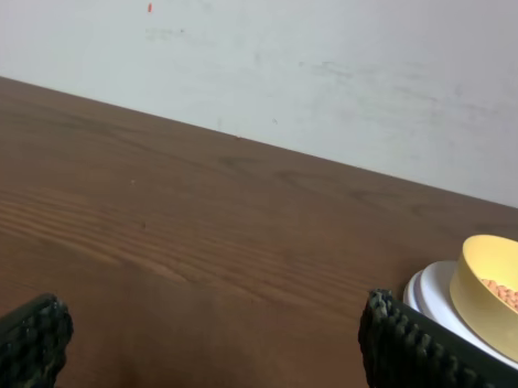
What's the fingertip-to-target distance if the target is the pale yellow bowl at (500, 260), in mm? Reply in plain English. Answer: Distance from the fingertips to the pale yellow bowl at (500, 260): 359 mm.
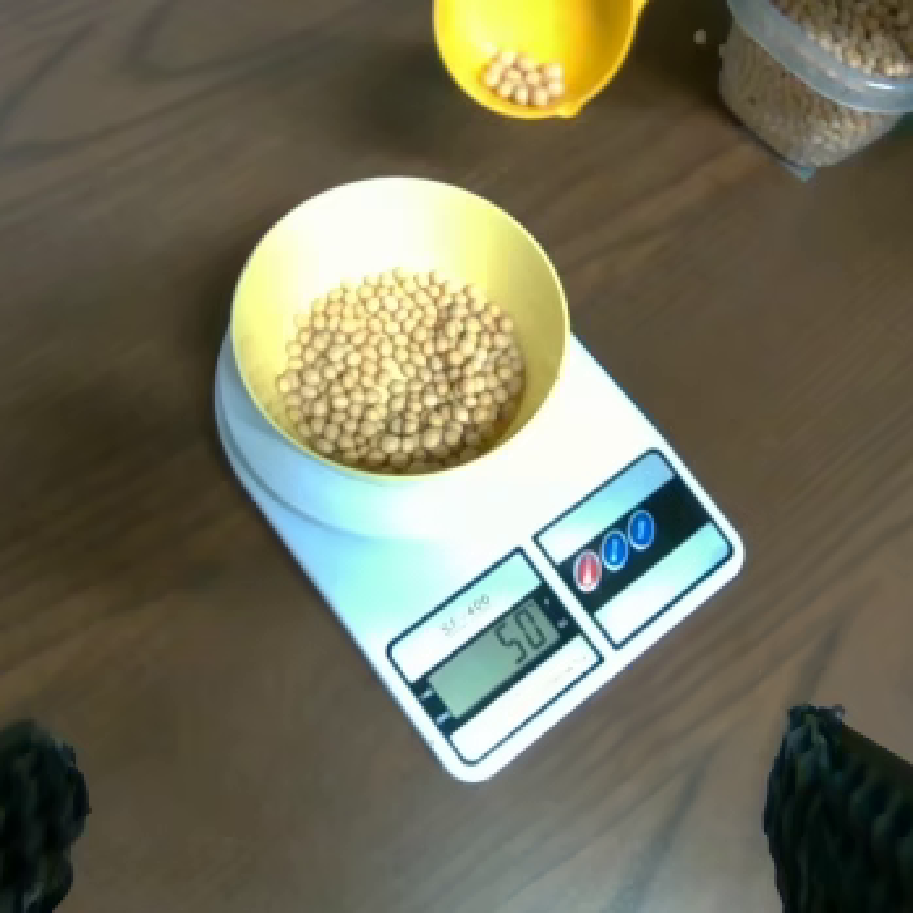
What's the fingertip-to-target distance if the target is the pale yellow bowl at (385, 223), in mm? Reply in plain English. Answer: Distance from the fingertips to the pale yellow bowl at (385, 223): 272 mm.
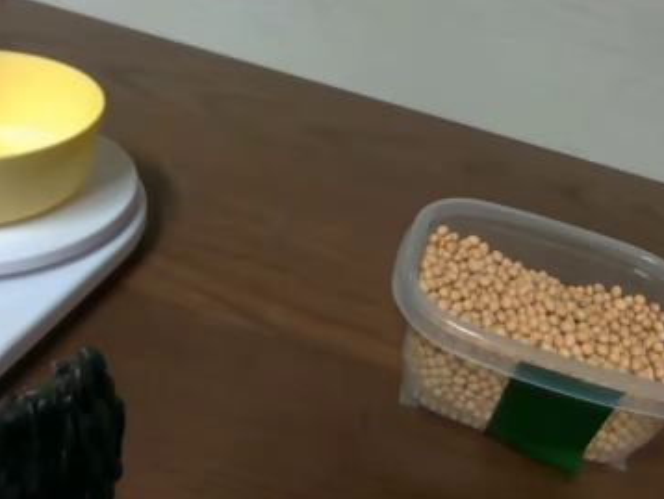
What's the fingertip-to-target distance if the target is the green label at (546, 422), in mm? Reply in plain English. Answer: Distance from the fingertips to the green label at (546, 422): 204 mm.
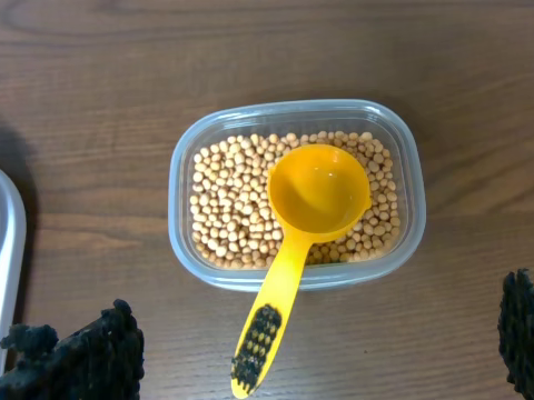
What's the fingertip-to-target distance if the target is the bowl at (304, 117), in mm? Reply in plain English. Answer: Distance from the fingertips to the bowl at (304, 117): 175 mm.
